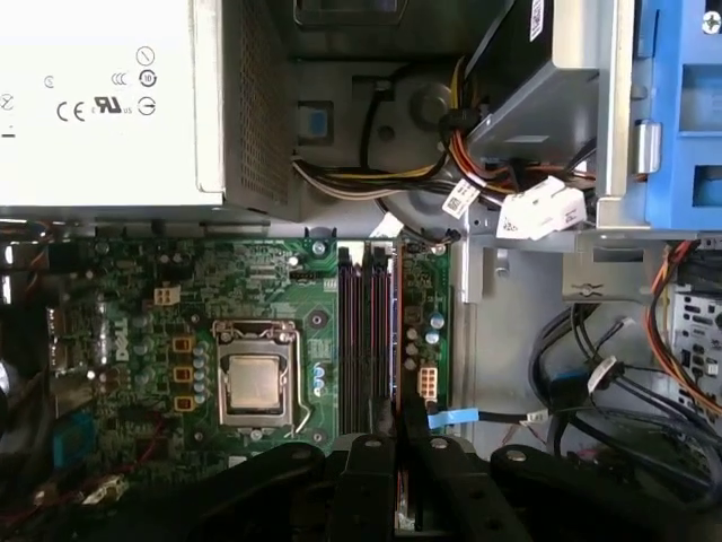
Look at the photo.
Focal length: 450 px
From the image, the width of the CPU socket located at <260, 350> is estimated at 5.0 cm.
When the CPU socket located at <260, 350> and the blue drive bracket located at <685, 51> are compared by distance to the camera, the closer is the blue drive bracket.
